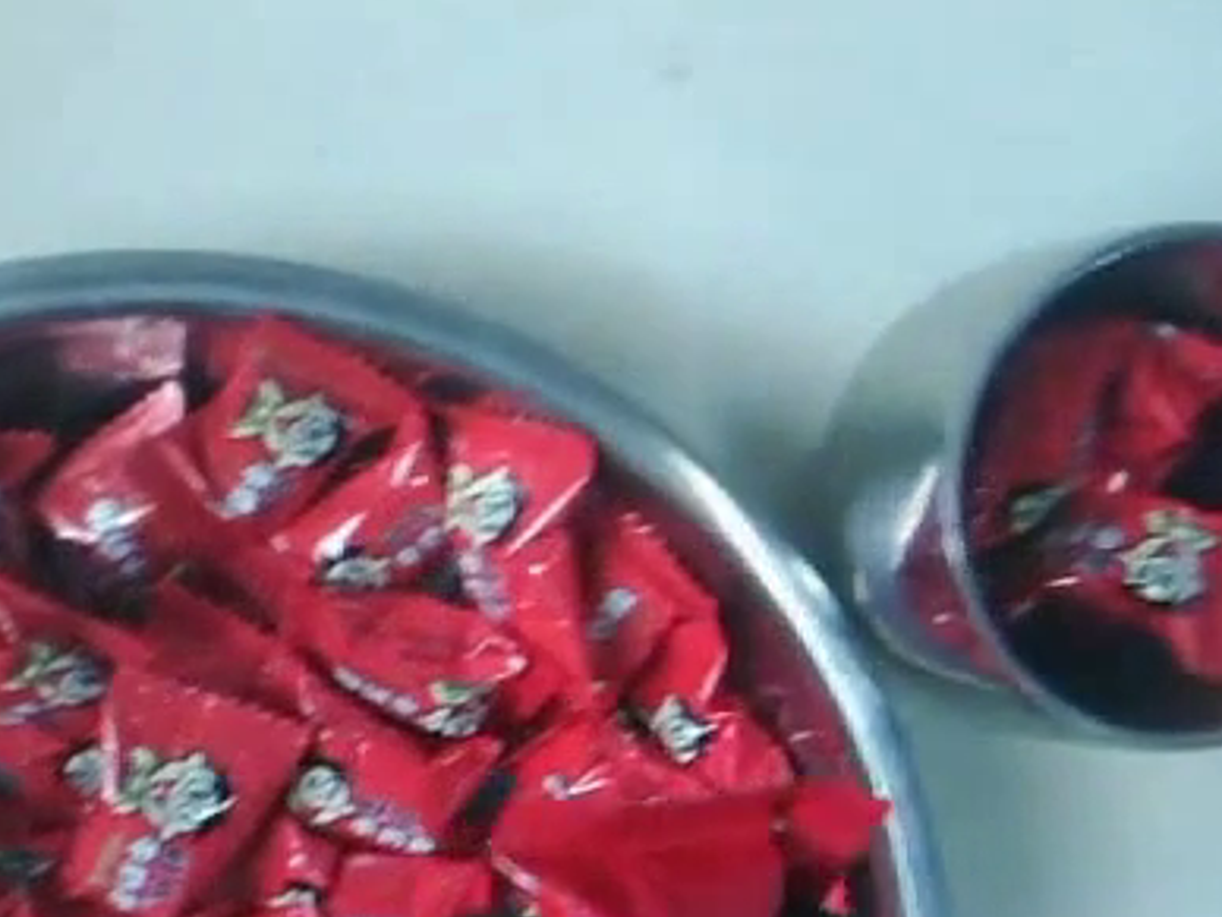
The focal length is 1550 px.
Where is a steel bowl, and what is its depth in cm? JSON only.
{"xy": [33, 335], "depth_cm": 22.3}
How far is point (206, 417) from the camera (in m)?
0.23
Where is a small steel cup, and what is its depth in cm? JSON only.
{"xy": [896, 467], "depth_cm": 21.6}
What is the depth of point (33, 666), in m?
0.23
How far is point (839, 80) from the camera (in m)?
0.27
